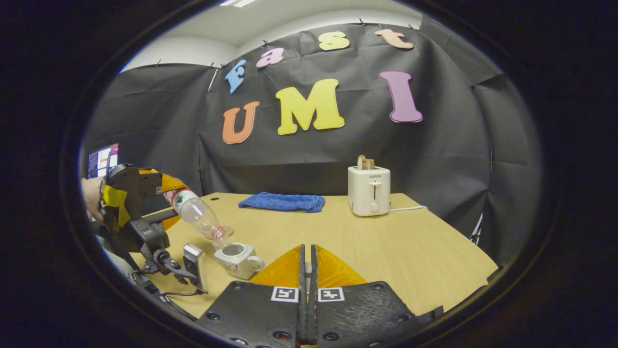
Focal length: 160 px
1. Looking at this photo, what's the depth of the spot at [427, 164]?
52.8 centimetres.
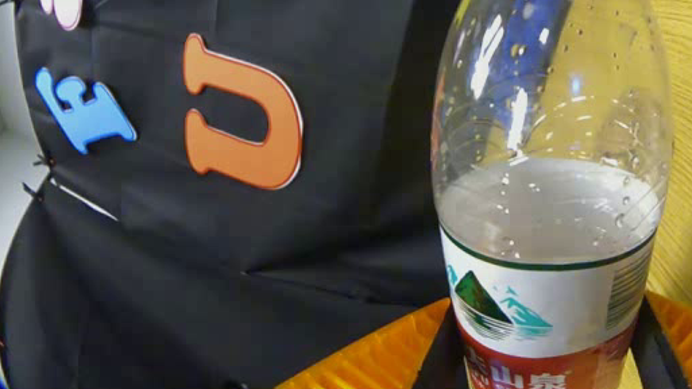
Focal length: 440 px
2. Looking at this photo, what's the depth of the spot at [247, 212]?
86.8 centimetres.
